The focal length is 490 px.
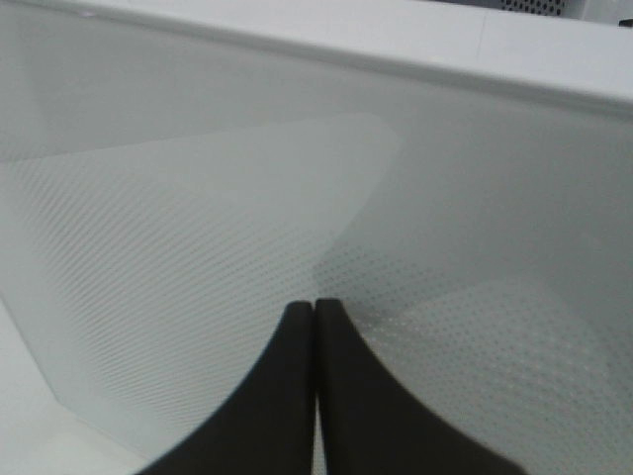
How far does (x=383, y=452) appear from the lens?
2.43 inches

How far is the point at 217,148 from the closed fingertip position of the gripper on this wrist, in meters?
0.054

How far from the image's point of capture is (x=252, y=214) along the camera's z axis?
12.8cm

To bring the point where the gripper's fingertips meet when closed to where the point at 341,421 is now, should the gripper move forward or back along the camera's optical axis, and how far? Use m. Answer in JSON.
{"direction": "back", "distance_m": 0.050}

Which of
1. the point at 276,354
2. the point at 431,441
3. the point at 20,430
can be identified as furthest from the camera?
the point at 20,430

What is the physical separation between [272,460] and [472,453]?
0.025 metres

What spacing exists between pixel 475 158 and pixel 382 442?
0.181 feet

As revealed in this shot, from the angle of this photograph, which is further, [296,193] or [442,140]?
[296,193]

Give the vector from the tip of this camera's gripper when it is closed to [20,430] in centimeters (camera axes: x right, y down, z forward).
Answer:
(-17.6, 9.7, 17.4)

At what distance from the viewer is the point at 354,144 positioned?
0.104 metres

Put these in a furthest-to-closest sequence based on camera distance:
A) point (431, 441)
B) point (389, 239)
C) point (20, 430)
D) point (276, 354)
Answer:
point (20, 430) → point (389, 239) → point (276, 354) → point (431, 441)

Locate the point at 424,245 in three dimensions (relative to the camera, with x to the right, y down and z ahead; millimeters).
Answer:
(25, 7, 109)

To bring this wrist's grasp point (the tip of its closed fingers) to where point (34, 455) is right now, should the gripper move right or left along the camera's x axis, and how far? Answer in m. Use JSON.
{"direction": "left", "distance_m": 0.161}

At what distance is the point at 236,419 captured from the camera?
7.2 centimetres

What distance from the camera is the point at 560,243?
95 mm

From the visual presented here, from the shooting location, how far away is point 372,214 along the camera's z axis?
0.363 feet

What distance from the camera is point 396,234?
0.111m

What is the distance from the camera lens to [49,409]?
0.306 meters

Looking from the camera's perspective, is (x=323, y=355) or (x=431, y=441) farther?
(x=323, y=355)

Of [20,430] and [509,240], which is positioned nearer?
[509,240]

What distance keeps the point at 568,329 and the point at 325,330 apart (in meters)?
0.051

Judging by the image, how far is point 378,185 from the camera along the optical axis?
0.349ft

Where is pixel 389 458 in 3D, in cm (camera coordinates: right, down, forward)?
(0.9, 3.0, 6.0)

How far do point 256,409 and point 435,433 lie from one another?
27 mm

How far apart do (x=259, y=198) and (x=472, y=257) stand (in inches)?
2.10

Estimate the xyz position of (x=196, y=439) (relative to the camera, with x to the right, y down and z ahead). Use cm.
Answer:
(-1.6, 3.1, 6.7)

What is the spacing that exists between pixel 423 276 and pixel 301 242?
0.032 metres
